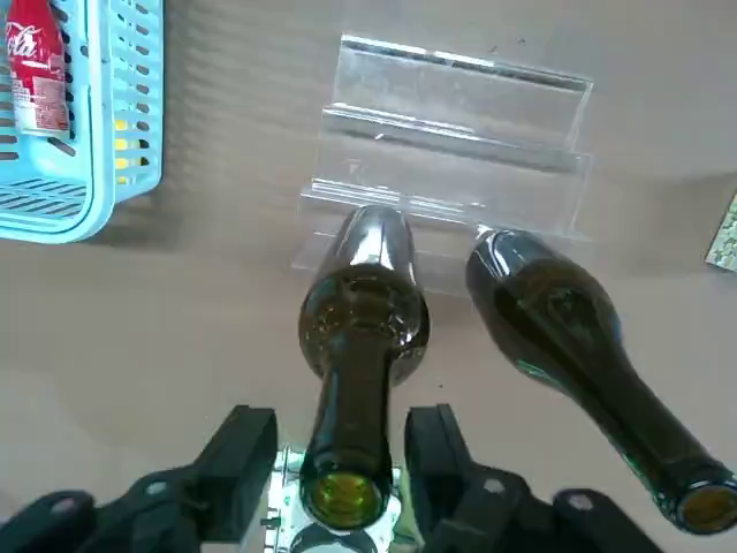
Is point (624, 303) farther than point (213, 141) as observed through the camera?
Yes

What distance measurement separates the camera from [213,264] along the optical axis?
599mm

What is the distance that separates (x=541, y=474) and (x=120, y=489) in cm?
67.3

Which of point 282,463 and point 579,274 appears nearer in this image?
point 579,274

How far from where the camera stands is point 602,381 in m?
0.219

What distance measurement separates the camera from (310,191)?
56.7 centimetres

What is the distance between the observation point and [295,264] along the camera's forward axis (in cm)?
58.9

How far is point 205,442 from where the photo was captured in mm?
685

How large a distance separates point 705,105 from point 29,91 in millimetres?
777

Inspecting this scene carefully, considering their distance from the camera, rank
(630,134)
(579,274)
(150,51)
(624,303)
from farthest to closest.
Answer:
(624,303), (630,134), (150,51), (579,274)

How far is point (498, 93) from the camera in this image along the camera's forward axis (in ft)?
1.726

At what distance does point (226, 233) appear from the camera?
1.923ft

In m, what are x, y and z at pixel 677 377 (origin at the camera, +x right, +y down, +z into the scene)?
(0.434, 0.136, 0.626)

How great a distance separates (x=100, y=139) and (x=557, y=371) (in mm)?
404

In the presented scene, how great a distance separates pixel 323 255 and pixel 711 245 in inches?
19.77

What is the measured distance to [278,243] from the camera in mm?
588

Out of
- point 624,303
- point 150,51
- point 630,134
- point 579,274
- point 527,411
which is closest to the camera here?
point 579,274

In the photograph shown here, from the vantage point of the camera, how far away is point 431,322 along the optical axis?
2.012ft

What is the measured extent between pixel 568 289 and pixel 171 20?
0.527m

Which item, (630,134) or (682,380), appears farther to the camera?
(682,380)

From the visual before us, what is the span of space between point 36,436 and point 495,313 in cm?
75.1

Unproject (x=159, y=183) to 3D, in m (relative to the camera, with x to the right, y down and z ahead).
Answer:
(-0.273, -0.125, 0.569)

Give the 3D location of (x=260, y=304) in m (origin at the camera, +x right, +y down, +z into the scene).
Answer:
(-0.153, 0.032, 0.614)
